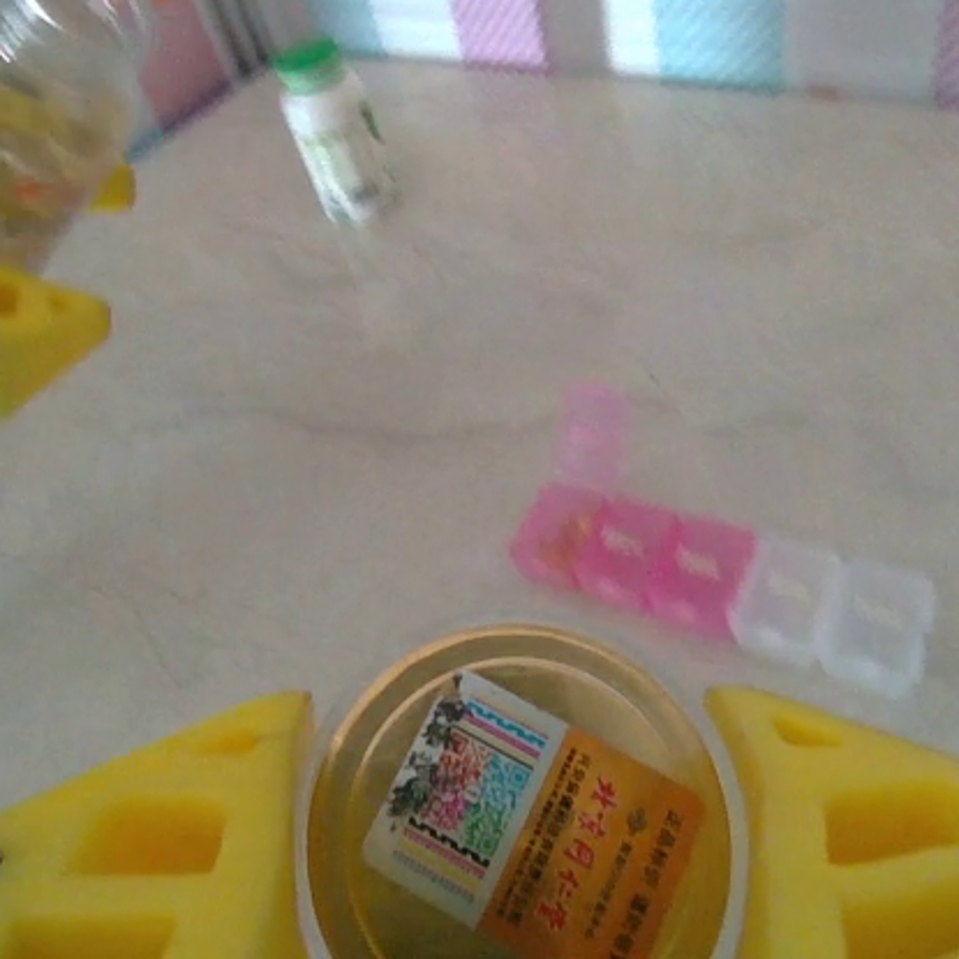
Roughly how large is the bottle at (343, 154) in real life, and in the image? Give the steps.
Physical size: about 11.2 cm
Opposite edges: (303, 42), (367, 221)
Size in the image = sqrt((367 - 303)^2 + (221 - 42)^2) = 190 px
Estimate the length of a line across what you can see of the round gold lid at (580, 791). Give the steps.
Physical size: about 3.5 cm
Opposite edges: (308, 791), (738, 791)
Size in the image = 738 - 308 = 430 px
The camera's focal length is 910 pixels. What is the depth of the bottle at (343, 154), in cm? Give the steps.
Distance from the camera = focal length * physical size / size in the image = 910 * 11.2 / 190 = 53.6 cm
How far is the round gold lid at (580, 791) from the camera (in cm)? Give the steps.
Distance from the camera = focal length * physical size / size in the image = 910 * 3.5 / 430 = 7.4 cm
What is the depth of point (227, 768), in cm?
7.5
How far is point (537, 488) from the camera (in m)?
0.394
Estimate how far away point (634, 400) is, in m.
0.415
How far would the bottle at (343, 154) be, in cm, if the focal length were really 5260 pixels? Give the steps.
Distance from the camera = focal length * physical size / size in the image = 5260 * 11.2 / 190 = 310.1 cm
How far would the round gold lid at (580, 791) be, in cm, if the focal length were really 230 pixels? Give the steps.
Distance from the camera = focal length * physical size / size in the image = 230 * 3.5 / 430 = 1.9 cm
